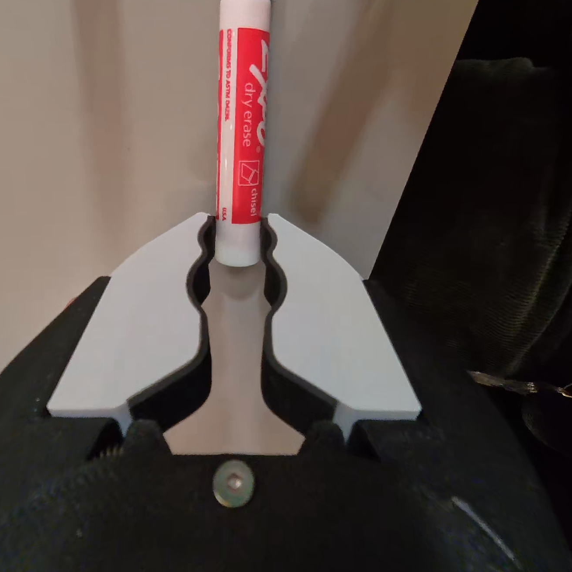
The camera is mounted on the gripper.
<question>depth from camera for the red marker seen at (245, 60)
(in mm) Reply in plain English.</question>
<answer>I'd say 106mm.</answer>
<question>Could you tell me how far apart the red marker seen at (245, 60) and point (310, 316) really are in mm? Reply in plain English.</question>
<answer>About 85mm apart.</answer>
<question>Quick one: depth of point (445, 276) in mm? Reply in plain English.</question>
<answer>That's 250mm.</answer>
<question>Of point (24, 18) and point (336, 342), is the latter farther from the camera?</question>
<answer>No</answer>
